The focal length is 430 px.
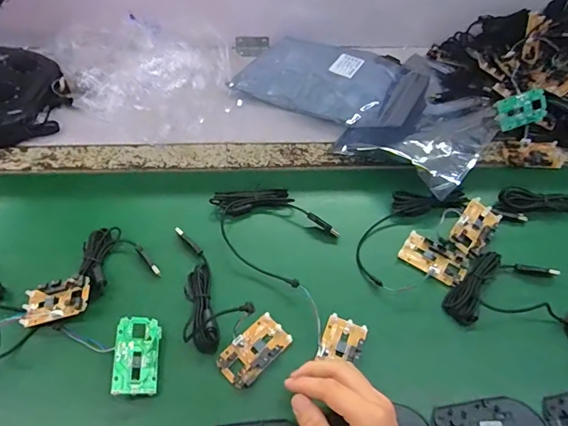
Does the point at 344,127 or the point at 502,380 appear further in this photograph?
the point at 344,127

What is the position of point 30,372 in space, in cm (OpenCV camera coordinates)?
(-27.5, 17.3, 46.4)

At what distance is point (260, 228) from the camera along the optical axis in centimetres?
56.6

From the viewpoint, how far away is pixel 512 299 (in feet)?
1.723

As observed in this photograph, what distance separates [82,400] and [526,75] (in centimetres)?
80.1

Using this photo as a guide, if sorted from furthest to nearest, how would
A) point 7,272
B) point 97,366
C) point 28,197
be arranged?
point 28,197 → point 7,272 → point 97,366

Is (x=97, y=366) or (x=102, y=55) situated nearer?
(x=97, y=366)

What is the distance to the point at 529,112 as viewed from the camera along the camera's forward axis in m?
0.652

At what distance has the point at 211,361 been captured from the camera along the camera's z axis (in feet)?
1.549

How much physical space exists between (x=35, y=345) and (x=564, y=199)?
2.281ft

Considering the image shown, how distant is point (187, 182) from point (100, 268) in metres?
0.164

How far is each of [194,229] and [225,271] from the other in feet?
0.223

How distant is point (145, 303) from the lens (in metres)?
0.501

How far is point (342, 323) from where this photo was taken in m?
0.493

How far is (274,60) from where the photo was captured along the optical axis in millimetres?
698

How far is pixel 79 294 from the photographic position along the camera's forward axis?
0.491m

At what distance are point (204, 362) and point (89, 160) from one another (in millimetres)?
347

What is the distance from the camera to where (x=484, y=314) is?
50.3 cm

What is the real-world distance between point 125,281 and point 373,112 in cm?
41.5

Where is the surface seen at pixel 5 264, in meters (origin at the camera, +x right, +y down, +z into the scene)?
(-0.354, 0.066, 0.542)

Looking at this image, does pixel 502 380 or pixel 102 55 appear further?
pixel 102 55

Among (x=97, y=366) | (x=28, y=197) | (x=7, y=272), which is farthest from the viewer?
(x=28, y=197)

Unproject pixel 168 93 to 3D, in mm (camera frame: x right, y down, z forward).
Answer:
(-189, -195, 698)
